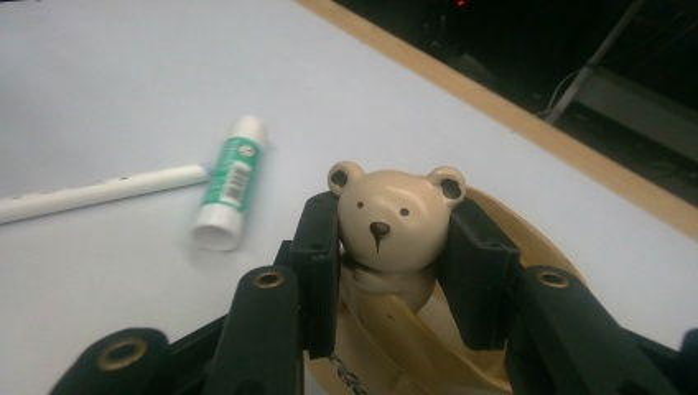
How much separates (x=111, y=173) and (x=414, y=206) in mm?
219

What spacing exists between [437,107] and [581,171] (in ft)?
0.542

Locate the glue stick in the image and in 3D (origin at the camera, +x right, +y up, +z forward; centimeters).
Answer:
(229,180), at (-6.9, 1.0, 20.5)

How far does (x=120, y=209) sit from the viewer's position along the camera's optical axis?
20.5cm

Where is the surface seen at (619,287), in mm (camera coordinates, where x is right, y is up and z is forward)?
(187, -62, 246)

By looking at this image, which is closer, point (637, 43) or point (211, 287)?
point (211, 287)

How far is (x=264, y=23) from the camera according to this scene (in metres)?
0.401

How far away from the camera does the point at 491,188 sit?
28.9 cm

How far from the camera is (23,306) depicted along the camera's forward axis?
161mm

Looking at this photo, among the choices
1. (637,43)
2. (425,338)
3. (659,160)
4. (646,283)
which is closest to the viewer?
(425,338)

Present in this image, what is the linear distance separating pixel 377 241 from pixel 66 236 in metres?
0.193

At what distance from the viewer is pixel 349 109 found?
0.323m

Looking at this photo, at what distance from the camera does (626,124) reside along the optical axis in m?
1.392

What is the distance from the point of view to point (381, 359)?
0.282ft

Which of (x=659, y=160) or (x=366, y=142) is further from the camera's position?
(x=659, y=160)

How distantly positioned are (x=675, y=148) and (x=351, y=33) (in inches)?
58.49

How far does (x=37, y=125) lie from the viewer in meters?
0.232

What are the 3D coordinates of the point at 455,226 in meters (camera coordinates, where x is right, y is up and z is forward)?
(0.022, -0.006, 0.073)
